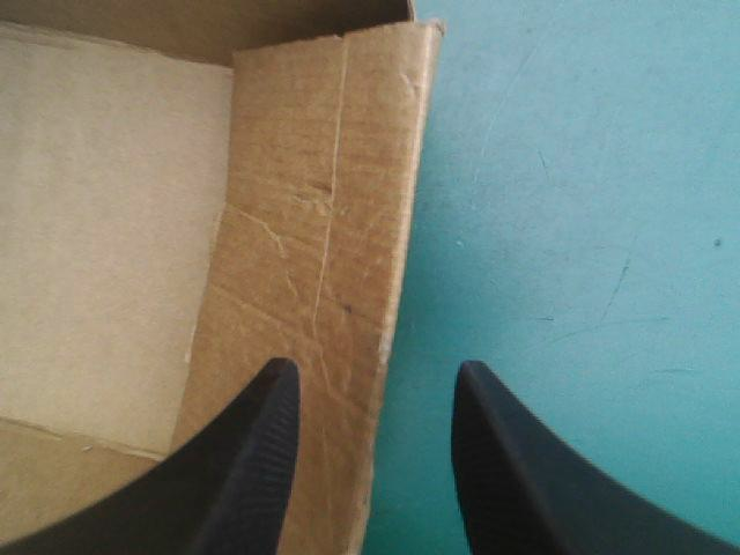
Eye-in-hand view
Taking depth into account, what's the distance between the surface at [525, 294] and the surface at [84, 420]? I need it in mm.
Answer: 198mm
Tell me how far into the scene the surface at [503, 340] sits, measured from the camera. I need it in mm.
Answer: 244mm
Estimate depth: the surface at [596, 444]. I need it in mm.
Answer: 244mm
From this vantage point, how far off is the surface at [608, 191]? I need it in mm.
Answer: 238mm
